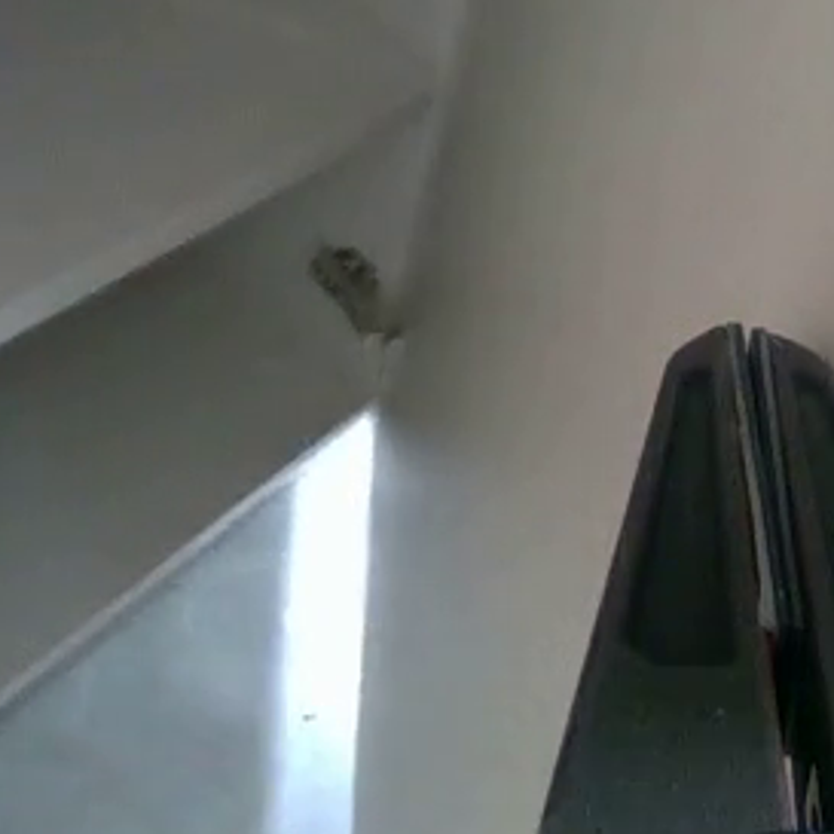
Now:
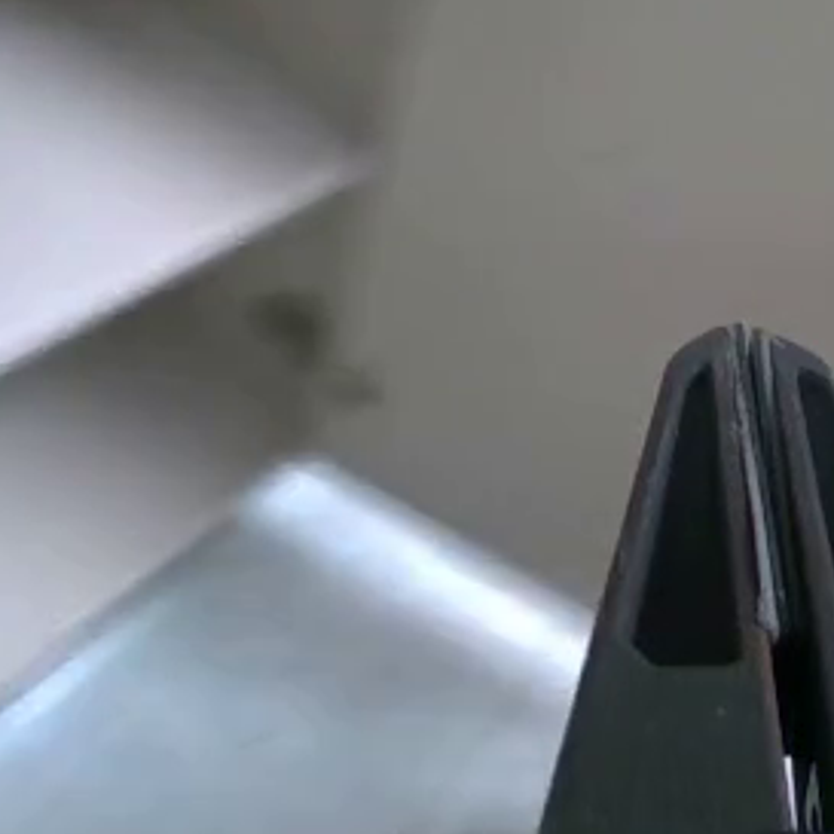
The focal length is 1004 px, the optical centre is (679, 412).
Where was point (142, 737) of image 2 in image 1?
[185, 716]
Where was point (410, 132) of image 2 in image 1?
[467, 60]
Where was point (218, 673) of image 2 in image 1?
[265, 648]
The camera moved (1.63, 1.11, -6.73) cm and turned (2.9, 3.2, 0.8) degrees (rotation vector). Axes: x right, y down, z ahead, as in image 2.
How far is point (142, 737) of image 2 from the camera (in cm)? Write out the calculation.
In image 1: (185, 716)
Lens distortion: small
Without the rotation = (185, 716) rotated by (-2.9, -3.2, -0.8) degrees = (109, 790)
Parallax in y = 790 - 737 = 53 px
Pixels from centre = 790 - 412 = 378 px
Depth = (focal length * move down - pixels from centre * move ahead) / parallax = (1004 * 1.11 - 378 * (-6.73)) / 53 = (1114.44 - (-2543.94)) / 53 = 3658.38 / 53 = 69.0 cm
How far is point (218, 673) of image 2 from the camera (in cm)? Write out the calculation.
In image 1: (265, 648)
Lens distortion: small
Without the rotation = (265, 648) rotated by (-2.9, -3.2, -0.8) degrees = (195, 715)
Parallax in y = 715 - 673 = 42 px
Pixels from centre = 715 - 412 = 303 px
Depth = (focal length * move down - pixels from centre * move ahead) / parallax = (1004 * 1.11 - 303 * (-6.73)) / 42 = (1114.44 - (-2039.19)) / 42 = 3153.63 / 42 = 75.1 cm
